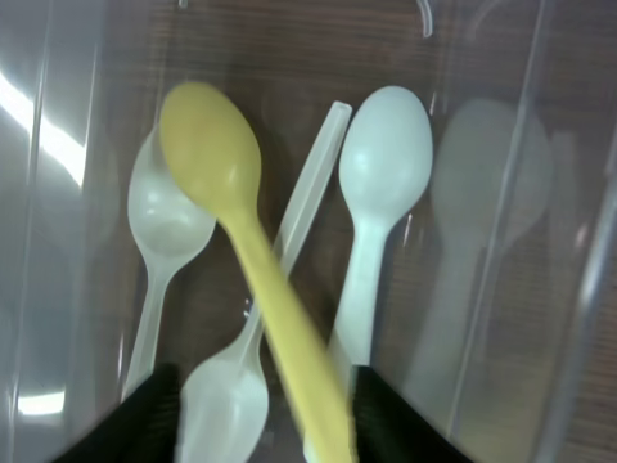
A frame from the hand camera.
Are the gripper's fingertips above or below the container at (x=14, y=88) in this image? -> Below.
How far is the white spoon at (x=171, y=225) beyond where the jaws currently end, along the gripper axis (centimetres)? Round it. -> 8
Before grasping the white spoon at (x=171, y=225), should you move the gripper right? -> No.
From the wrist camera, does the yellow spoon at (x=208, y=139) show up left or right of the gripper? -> left
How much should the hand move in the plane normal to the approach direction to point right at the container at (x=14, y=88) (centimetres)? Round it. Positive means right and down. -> [-11, -5]
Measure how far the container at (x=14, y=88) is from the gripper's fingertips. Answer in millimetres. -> 169
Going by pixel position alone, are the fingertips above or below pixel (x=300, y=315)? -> Below.
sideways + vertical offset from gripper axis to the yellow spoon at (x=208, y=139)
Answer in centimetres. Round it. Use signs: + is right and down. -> [-2, -4]
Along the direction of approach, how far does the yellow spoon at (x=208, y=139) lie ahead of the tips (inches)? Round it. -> 3
